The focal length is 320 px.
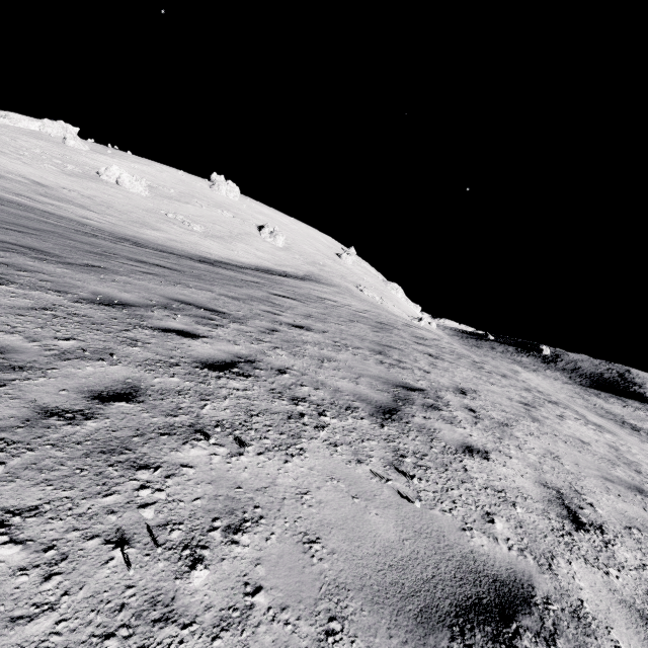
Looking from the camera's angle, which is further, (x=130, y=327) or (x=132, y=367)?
(x=130, y=327)

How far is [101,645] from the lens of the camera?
1095 mm

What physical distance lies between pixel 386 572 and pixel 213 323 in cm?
450

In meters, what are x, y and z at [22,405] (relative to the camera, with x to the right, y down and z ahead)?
(-1.89, 0.51, 2.03)

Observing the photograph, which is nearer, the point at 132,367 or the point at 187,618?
the point at 187,618

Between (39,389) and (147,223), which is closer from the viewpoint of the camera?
(39,389)

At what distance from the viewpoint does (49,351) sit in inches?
109

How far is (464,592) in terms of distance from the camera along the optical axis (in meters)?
1.85

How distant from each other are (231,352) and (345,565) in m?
3.09

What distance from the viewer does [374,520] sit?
2.16 meters

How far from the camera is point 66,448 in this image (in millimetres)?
1837

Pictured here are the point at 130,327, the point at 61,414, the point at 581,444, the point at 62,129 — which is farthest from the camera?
the point at 62,129

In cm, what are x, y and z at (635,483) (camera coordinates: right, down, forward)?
(569, 291, 592)

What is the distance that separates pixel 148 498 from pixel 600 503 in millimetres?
5267

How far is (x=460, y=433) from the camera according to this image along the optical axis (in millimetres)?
4484

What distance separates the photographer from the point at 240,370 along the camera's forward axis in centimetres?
389

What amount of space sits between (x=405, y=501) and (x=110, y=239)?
61.8ft

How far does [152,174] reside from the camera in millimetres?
63125

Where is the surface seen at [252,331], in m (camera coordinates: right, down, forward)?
(-1.29, 0.14, 5.87)

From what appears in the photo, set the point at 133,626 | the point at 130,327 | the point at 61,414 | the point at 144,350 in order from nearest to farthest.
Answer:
the point at 133,626 → the point at 61,414 → the point at 144,350 → the point at 130,327

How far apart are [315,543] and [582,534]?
2.95 meters

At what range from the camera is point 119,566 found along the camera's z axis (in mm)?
1348

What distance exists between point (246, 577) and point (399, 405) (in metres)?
3.55
